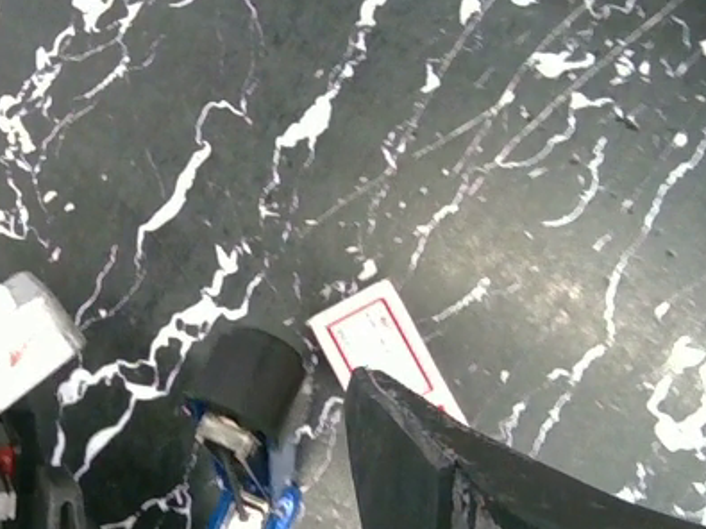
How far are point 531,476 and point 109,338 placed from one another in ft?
0.94

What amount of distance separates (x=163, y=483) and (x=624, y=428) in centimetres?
19.4

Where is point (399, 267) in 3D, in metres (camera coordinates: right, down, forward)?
(0.018, 0.001, 0.337)

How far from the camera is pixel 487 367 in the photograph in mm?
332

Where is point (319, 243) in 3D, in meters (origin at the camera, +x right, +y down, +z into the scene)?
(-0.016, -0.009, 0.341)

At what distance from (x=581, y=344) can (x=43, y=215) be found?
244 mm

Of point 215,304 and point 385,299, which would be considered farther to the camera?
point 215,304

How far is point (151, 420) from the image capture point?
0.34 meters

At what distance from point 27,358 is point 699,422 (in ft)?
0.82

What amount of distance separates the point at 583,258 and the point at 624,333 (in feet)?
0.11

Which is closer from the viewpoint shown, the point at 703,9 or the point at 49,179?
the point at 703,9

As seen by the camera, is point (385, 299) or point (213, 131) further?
point (213, 131)

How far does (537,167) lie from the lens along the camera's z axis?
1.095ft

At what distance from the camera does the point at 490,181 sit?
13.21 inches

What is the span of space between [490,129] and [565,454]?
134 mm

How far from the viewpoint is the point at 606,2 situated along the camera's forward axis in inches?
13.15

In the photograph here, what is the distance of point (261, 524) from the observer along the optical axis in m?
0.31

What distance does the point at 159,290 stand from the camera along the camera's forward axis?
1.139 feet

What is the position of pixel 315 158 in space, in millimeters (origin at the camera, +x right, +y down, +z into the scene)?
(-18, -46, 343)

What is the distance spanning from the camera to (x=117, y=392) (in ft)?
1.14

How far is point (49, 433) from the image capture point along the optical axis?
0.35 metres
